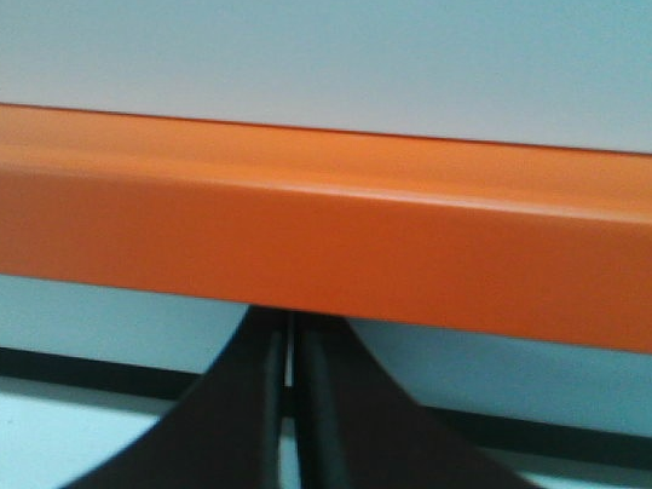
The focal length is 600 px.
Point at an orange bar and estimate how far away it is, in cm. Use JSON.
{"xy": [292, 224], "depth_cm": 8.6}
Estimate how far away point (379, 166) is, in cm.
9.0
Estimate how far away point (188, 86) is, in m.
0.103
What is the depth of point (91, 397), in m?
0.144
